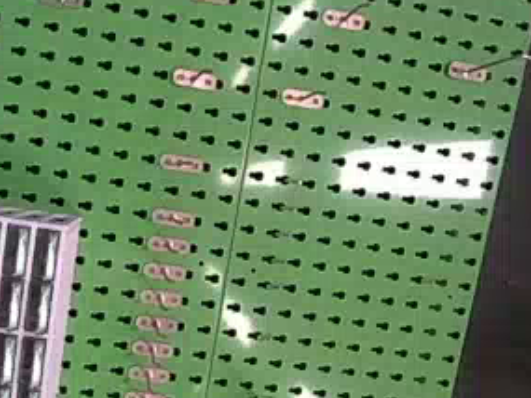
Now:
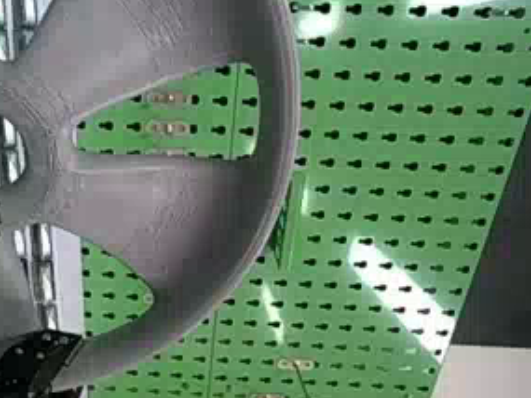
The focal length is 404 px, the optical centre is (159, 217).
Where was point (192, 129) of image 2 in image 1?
[175, 349]
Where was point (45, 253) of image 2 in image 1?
out of view
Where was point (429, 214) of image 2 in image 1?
out of view
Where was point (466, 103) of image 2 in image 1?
[410, 348]
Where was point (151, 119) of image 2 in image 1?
[138, 341]
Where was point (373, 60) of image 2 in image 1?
[335, 307]
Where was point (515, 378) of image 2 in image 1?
out of view
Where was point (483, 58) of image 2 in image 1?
[420, 314]
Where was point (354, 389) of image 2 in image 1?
out of view
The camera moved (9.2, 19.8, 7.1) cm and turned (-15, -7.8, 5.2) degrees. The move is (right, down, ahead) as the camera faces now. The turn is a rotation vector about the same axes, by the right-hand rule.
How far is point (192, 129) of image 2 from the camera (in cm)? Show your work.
In image 1: (175, 349)
Lens distortion: small
Corrected for the turn = (175, 349) rotated by (15, 7.8, -5.2) degrees = (236, 236)
Parallax in y = 236 − 129 = 107 px
Pixels from centre = 236 − 217 = 19 px
Depth = (focal length × move down − pixels from centre × move ahead) / parallax = (404 × 19.8 − 19 × 7.1) / 107 = (7999.2 − 134.9) / 107 = 7864.3 / 107 = 73.5 cm
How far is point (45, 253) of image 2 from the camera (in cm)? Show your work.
In image 1: out of view, so can't triangulate
Estimated depth ≈ 63.0 cm
